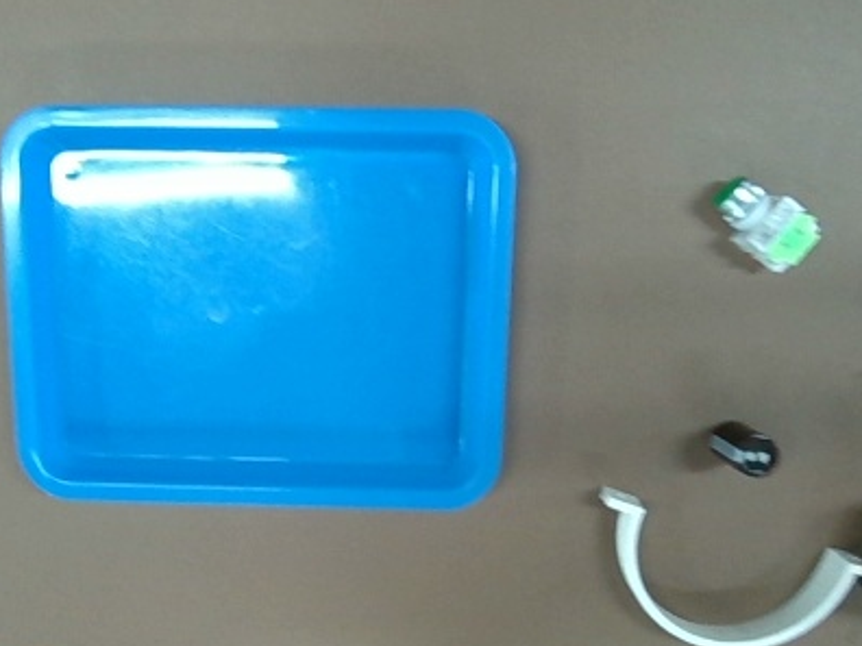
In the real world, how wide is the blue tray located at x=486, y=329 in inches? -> 13.3
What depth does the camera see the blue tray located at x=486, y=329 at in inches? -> 22.1
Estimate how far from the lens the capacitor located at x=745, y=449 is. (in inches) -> 21.8
